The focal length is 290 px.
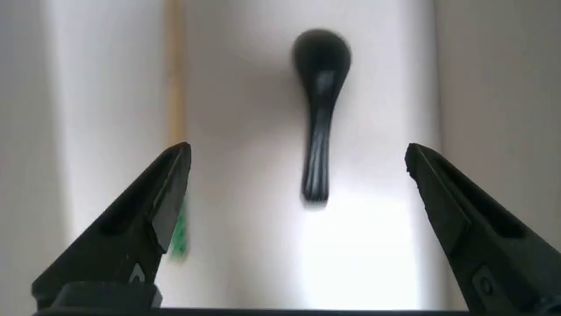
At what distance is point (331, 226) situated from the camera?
249 mm

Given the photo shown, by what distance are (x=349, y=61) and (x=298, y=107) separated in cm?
5.7

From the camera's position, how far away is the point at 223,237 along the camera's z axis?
9.81 inches

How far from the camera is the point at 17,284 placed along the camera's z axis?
0.204m

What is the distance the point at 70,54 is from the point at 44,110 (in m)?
0.051

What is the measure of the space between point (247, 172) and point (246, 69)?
3.45 inches

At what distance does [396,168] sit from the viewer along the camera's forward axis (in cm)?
24.6

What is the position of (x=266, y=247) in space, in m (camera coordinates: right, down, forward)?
(-0.011, 0.080, 0.250)

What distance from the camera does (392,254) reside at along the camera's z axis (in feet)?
0.820

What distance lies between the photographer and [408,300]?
0.837 feet

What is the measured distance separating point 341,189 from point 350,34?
13.2 centimetres

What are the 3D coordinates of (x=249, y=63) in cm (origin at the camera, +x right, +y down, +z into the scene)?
(-2.6, -7.8, 24.2)

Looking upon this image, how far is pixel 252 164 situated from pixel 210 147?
0.038 metres

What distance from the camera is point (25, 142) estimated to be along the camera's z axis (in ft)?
0.717

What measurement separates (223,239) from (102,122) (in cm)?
14.4

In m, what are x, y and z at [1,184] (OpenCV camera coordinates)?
(-0.199, 0.021, 0.202)

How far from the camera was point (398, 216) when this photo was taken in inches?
9.77

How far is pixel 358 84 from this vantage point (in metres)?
0.243
